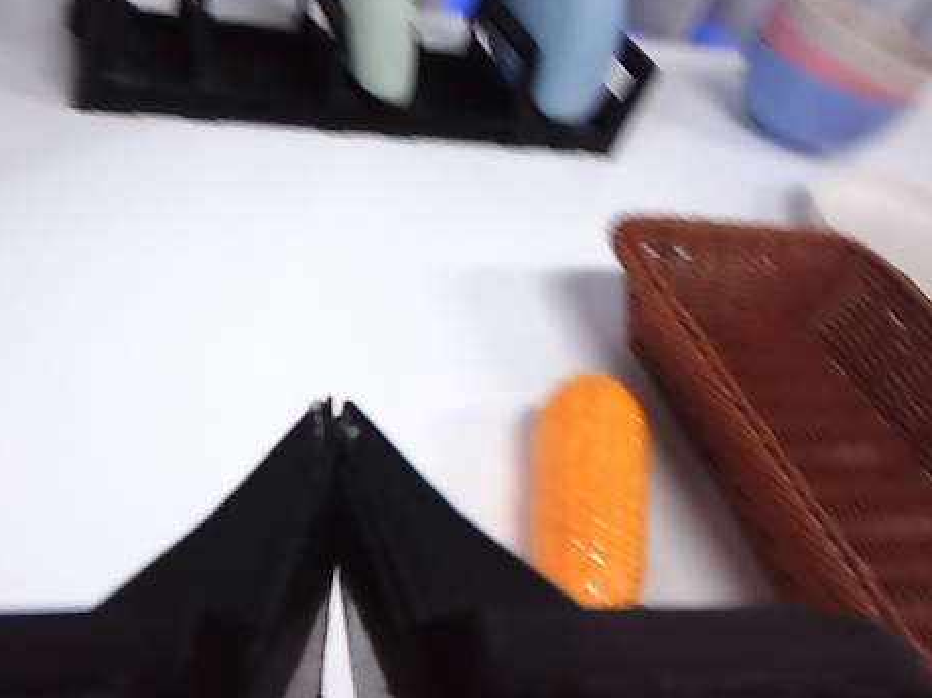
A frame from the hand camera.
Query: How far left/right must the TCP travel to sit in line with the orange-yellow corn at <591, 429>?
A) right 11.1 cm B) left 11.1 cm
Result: A) right 11.1 cm
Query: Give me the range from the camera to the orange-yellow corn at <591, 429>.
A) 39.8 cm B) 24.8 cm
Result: A) 39.8 cm
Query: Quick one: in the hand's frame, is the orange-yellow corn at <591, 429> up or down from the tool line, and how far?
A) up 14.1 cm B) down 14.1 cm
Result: B) down 14.1 cm
